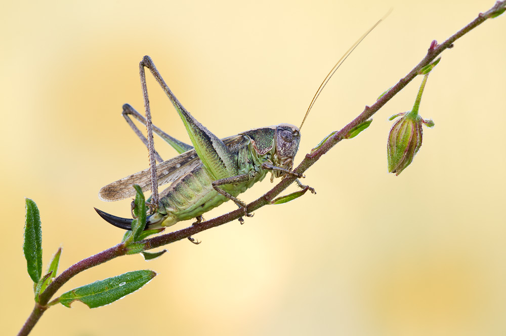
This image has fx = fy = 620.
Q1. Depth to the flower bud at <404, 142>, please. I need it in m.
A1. 0.084m.

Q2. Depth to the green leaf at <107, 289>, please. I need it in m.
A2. 0.083m.

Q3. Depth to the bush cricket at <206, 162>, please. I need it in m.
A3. 0.101m.

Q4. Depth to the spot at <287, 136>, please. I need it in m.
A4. 0.106m.

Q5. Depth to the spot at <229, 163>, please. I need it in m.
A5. 0.103m.

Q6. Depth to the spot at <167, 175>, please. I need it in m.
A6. 0.104m.

